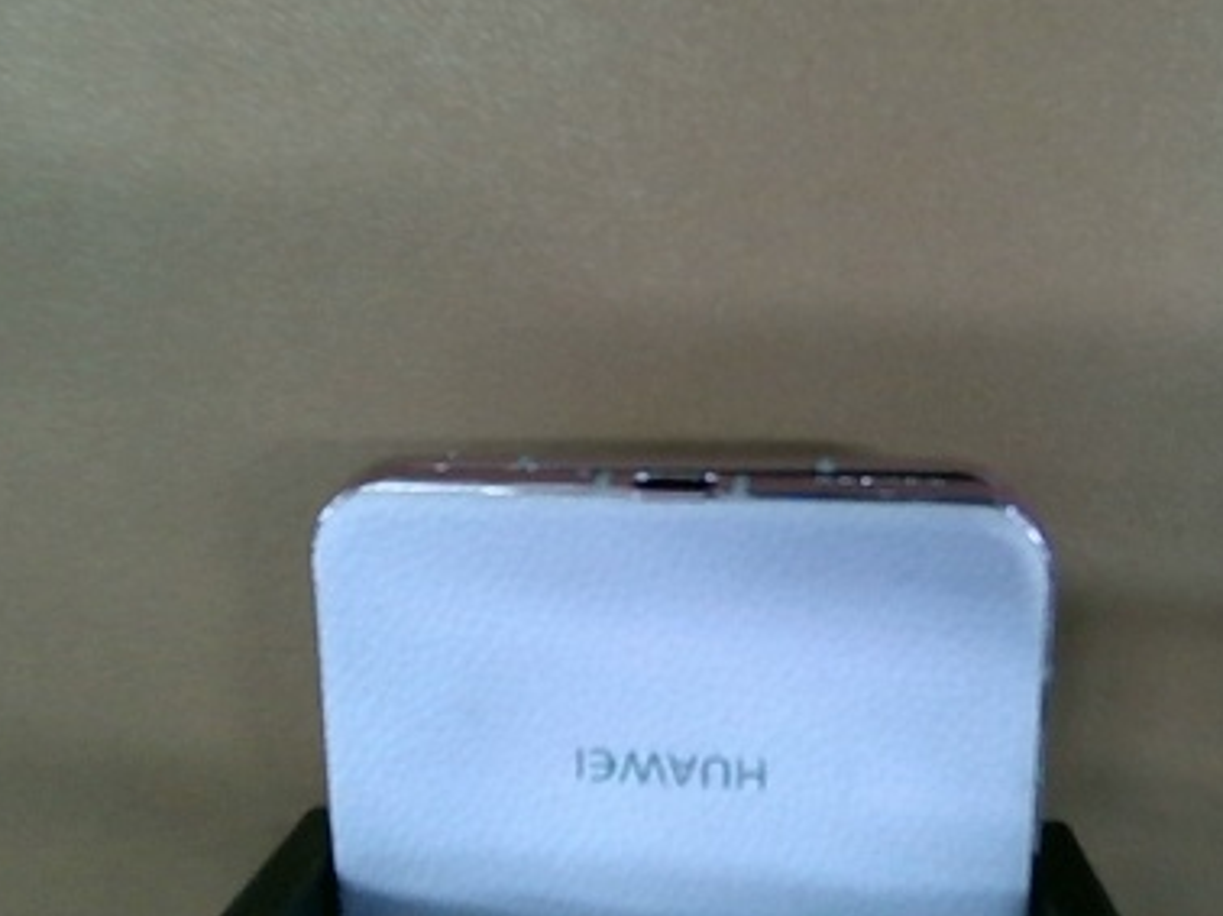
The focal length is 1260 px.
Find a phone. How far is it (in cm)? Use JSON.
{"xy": [687, 733], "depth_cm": 12.4}
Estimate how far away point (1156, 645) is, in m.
0.153
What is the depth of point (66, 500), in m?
0.149
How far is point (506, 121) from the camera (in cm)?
14.3
